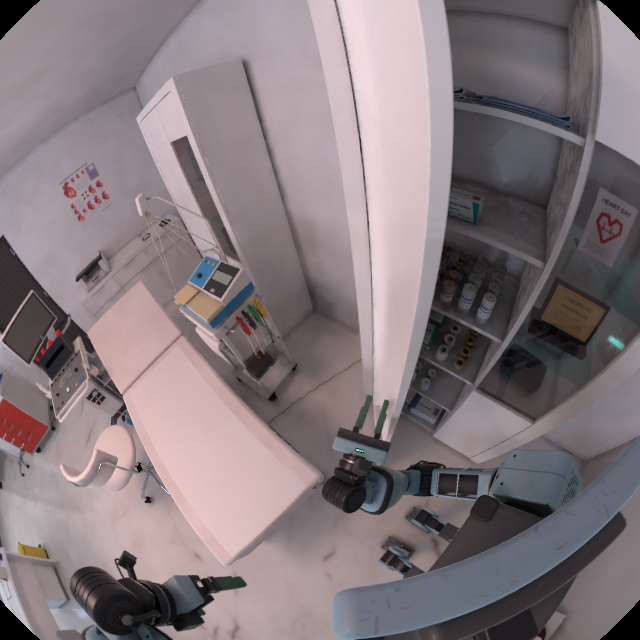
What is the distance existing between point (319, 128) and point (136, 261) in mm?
2373

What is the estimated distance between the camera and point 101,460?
0.836 meters

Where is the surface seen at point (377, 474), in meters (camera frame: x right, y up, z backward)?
(0.126, -0.338, -0.481)

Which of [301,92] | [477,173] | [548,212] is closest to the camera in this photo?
[548,212]

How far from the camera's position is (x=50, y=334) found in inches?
48.55

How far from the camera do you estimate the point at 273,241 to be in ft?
5.214

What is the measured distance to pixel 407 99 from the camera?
0.407ft

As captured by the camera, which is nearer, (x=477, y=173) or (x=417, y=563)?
(x=477, y=173)

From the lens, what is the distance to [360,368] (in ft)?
5.985

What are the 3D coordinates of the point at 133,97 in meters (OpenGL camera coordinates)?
(-2.068, 2.467, -1.506)

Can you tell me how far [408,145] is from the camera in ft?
0.512

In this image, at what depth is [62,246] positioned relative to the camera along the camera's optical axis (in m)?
1.727

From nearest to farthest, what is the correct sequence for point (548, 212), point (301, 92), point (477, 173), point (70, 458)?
point (548, 212) < point (477, 173) < point (301, 92) < point (70, 458)

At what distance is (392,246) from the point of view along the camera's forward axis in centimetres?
32.3

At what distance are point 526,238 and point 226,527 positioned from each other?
1.475 m

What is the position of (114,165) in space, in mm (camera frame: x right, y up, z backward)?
(-2283, 1716, -1819)

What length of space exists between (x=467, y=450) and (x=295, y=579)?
1.295 m

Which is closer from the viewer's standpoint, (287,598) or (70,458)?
(287,598)

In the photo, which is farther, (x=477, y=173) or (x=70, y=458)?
(x=70, y=458)

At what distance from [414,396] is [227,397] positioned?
1.124m

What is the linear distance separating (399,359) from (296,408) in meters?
1.493

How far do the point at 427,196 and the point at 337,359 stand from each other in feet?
5.914

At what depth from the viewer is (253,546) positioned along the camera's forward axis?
766 millimetres
